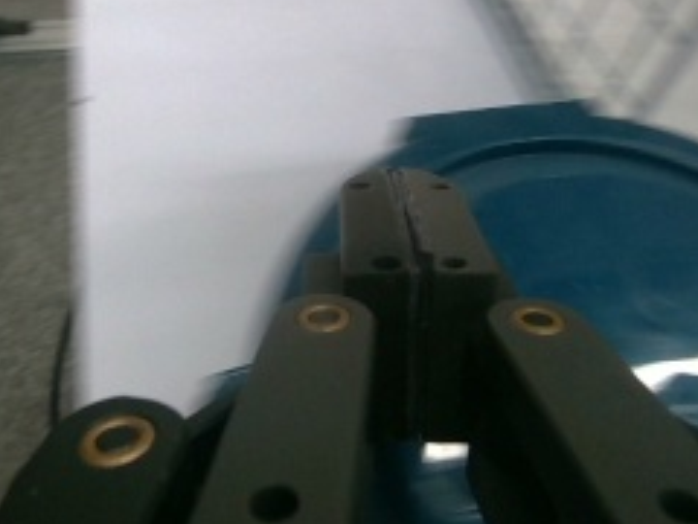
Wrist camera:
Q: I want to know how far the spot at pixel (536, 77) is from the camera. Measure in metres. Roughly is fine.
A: The depth is 0.25 metres.
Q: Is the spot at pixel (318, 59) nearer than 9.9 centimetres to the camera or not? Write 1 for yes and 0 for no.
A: 0
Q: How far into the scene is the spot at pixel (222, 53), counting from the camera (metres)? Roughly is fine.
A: Maybe 0.24 metres.
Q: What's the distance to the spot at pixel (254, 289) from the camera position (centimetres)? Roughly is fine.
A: 19 centimetres, roughly.
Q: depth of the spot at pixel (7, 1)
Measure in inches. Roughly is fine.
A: I'd say 47 inches.
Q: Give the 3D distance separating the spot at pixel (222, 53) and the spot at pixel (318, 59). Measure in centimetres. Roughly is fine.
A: Roughly 4 centimetres.
